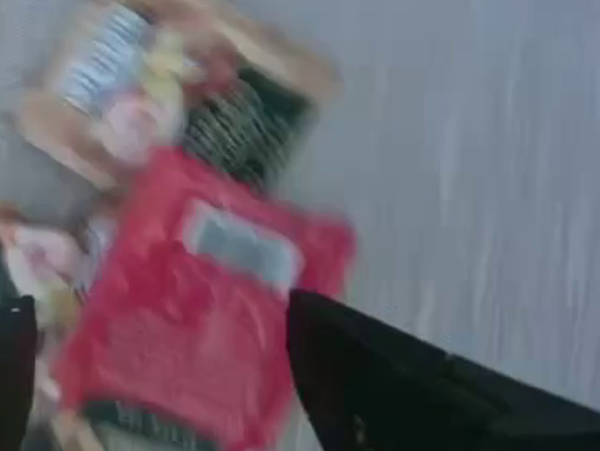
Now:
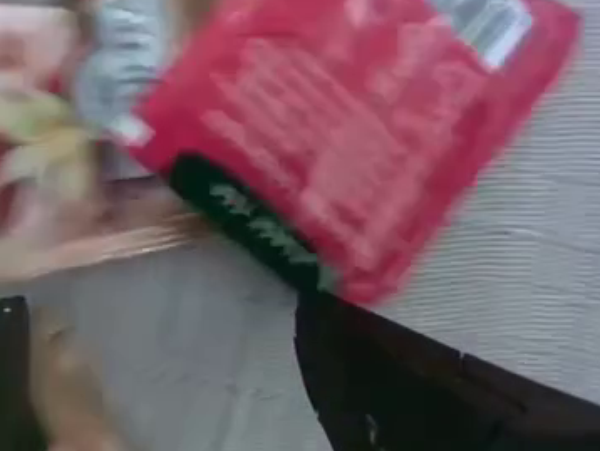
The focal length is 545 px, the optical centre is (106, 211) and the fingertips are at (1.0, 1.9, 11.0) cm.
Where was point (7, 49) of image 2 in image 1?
[38, 253]
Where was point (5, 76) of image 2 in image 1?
[35, 267]
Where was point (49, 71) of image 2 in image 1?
[61, 268]
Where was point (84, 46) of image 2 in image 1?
[81, 256]
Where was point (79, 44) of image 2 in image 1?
[78, 255]
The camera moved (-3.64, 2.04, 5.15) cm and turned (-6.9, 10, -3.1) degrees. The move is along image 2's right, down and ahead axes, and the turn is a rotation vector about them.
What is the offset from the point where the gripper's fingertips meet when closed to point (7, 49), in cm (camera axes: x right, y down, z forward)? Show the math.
Same point in image 1: (38, 253)
Lens distortion: small
Without the rotation = (38, 253) rotated by (6.9, -10, 3.1) degrees = (-62, 181)
Parallax in y = 181 - 49 = 132 px
Pixels from centre = 181 - 211 = -30 px
Depth = (focal length · move down - pixels from centre · move ahead) / parallax = (545 · 2.04 - (-30) · 5.15) / 132 = (1111.8 - (-154.5)) / 132 = 1266.3 / 132 = 9.6 cm
Right of the camera = (x - centre x) · depth / focal length = (7 - 106) · 9.6 / 545 = -1.7 cm
Down from the camera = (y - centre y) · depth / focal length = (49 - 211) · 9.6 / 545 = -2.9 cm
From the fingertips = (right, down, depth) - fingertips = (-1.7, -2.9, 9.6) - (1.0, 1.9, 11.0) = (-2.7, -4.8, -1.4) cm
Is that point where the fingertips would close? no
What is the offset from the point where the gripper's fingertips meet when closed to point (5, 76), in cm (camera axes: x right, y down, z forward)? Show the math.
Same point in image 1: (35, 267)
Lens distortion: small
Without the rotation = (35, 267) rotated by (6.9, -10, 3.1) degrees = (-66, 195)
Parallax in y = 195 - 76 = 119 px
Pixels from centre = 195 - 211 = -16 px
Depth = (focal length · move down - pixels from centre · move ahead) / parallax = (545 · 2.04 - (-16) · 5.15) / 119 = (1111.8 - (-82.4)) / 119 = 1194.2 / 119 = 10.0 cm
Right of the camera = (x - centre x) · depth / focal length = (5 - 106) · 10.0 / 545 = -1.9 cm
Down from the camera = (y - centre y) · depth / focal length = (76 - 211) · 10.0 / 545 = -2.5 cm
From the fingertips = (right, down, depth) - fingertips = (-1.9, -2.5, 10.0) - (1.0, 1.9, 11.0) = (-2.9, -4.4, -1.0) cm
Is that point where the fingertips would close? no
